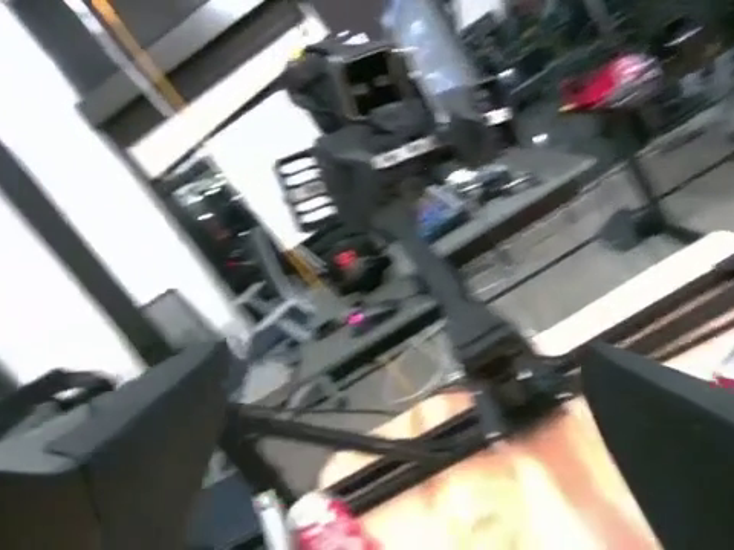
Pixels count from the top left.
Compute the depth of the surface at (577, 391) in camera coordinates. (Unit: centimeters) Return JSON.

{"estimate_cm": 65.3}

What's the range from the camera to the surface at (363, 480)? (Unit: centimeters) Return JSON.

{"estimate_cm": 75.5}

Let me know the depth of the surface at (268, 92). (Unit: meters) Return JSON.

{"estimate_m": 3.234}

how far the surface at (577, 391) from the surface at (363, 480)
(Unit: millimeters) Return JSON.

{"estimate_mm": 342}

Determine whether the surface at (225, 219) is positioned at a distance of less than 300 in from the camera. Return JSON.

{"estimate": true}

